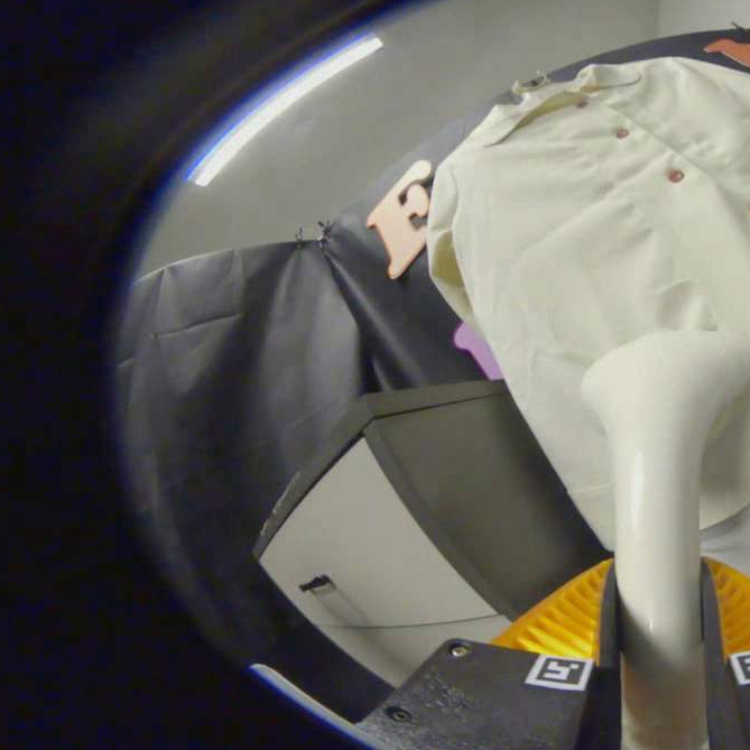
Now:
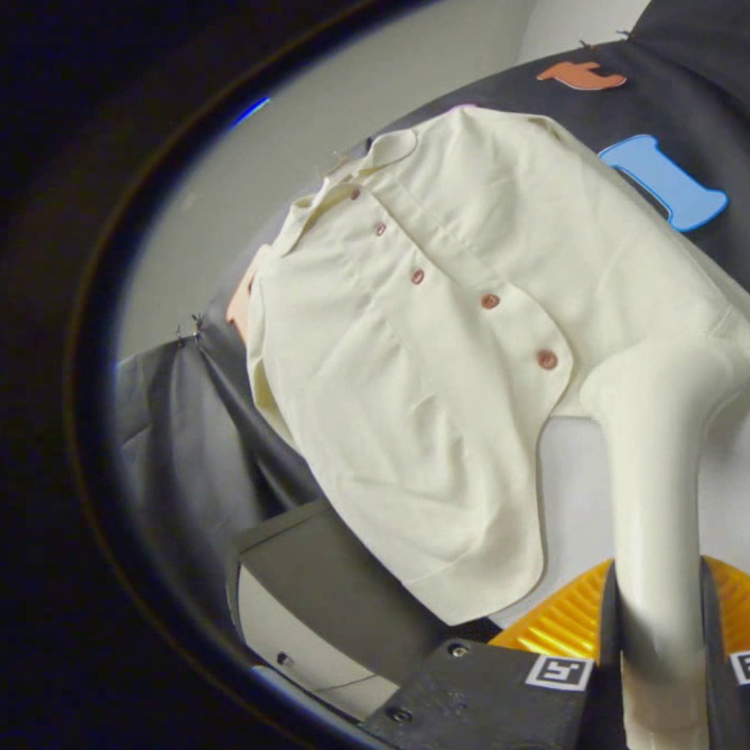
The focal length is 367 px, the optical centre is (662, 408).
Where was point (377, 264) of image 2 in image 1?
[622, 159]
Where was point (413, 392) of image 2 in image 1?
[663, 276]
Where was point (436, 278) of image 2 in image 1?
[701, 179]
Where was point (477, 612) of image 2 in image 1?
hidden
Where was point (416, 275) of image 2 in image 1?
[674, 174]
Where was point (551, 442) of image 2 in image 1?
out of view
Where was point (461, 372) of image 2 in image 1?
[727, 265]
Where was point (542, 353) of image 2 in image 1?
out of view
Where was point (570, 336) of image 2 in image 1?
out of view
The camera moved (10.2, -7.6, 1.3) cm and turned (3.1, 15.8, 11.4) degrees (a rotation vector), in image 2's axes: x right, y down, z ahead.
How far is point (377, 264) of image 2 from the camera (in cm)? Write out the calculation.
Match in image 1: (622, 159)
Lens distortion: too large to triangulate
Depth ≈ 23.2 cm
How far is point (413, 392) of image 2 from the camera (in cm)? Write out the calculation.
Match in image 1: (663, 276)
Lens distortion: too large to triangulate
Depth ≈ 23.8 cm
